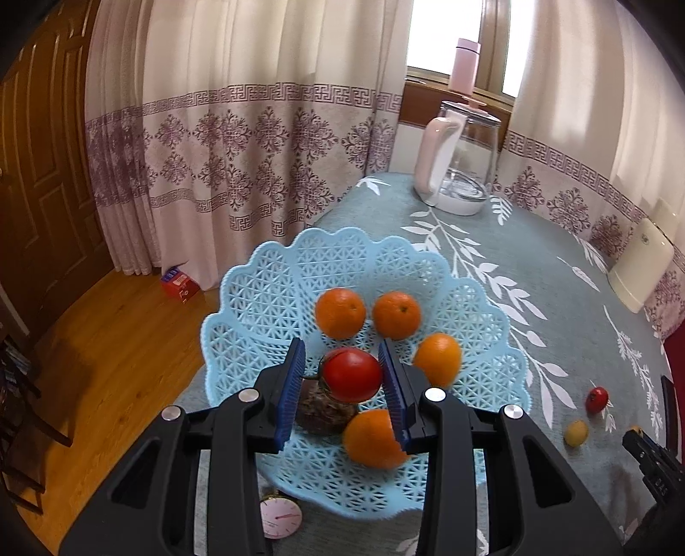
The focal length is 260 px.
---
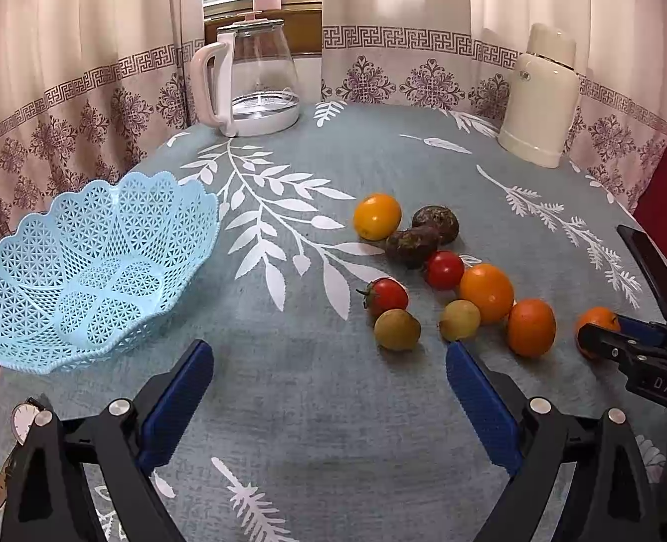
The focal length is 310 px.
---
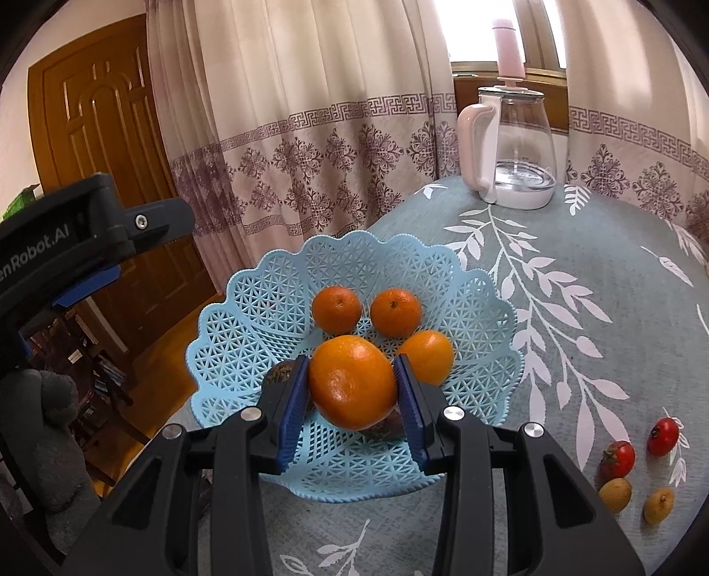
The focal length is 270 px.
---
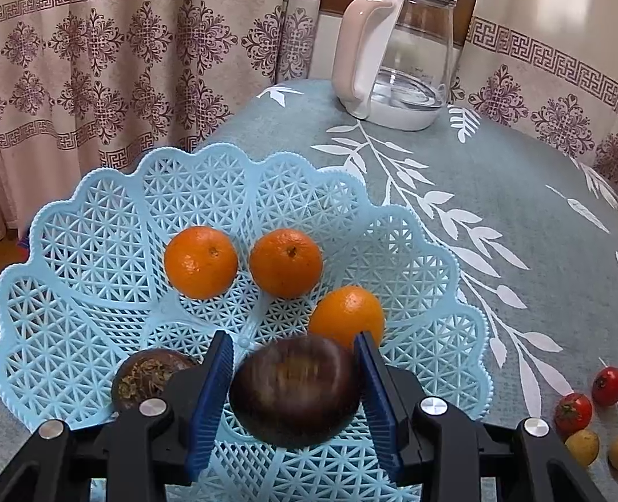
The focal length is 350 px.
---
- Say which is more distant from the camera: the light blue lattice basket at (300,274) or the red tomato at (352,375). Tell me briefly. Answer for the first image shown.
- The light blue lattice basket sits farther back.
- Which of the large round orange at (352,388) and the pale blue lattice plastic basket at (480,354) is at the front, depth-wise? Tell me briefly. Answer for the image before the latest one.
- It's the large round orange.
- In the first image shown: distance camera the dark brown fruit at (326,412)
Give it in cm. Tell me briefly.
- Roughly 13 cm from the viewpoint.
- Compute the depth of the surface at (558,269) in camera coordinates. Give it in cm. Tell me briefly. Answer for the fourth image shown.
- It's 28 cm away.
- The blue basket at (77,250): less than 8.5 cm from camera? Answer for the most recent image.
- nope
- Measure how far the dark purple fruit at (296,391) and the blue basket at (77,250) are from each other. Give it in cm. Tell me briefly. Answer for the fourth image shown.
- I get 13 cm.
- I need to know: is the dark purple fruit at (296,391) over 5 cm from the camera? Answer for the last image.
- yep
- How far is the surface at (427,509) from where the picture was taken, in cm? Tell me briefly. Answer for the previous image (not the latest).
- About 11 cm from the camera.
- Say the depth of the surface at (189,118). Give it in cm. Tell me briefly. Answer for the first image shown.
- Maybe 64 cm.
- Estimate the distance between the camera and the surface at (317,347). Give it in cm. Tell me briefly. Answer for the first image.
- I'd say 19 cm.
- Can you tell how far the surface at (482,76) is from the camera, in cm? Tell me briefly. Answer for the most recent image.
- 50 cm from the camera.
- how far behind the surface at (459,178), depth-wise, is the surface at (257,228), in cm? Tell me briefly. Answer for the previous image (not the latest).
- The surface at (257,228) is farther by 69 cm.
